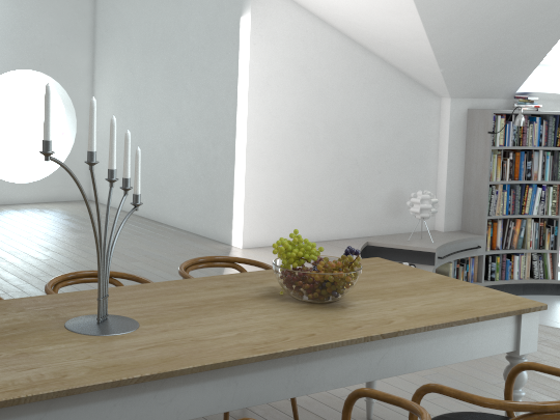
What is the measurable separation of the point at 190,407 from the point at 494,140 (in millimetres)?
7765

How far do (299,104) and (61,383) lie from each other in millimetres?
6583

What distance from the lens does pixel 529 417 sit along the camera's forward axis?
2980mm

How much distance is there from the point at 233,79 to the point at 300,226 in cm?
162

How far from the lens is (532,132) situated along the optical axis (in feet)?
33.9

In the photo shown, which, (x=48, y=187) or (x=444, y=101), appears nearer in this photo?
(x=444, y=101)

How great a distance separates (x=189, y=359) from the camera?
2.96 meters

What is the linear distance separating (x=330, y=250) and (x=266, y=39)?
2117mm

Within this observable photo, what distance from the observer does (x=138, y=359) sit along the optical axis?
2929mm

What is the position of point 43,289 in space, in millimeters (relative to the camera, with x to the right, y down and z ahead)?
(-1793, 605, 6918)

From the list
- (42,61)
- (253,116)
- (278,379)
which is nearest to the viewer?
(278,379)

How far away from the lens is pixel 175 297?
147 inches

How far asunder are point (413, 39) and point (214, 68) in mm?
1958

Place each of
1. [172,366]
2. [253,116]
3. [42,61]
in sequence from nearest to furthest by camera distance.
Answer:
1. [172,366]
2. [253,116]
3. [42,61]

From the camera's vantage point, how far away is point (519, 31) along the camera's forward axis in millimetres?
8985

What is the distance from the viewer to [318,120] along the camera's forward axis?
9.20m

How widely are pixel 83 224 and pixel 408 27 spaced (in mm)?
3973

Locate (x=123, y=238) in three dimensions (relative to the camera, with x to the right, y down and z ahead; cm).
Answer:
(-155, 28, 910)

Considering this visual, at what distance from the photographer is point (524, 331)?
12.8ft

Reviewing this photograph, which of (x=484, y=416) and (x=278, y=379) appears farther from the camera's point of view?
(x=484, y=416)

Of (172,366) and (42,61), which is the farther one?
(42,61)

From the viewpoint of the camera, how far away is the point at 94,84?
11.2 m

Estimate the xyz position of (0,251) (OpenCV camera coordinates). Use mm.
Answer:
(-2519, 378, 8191)
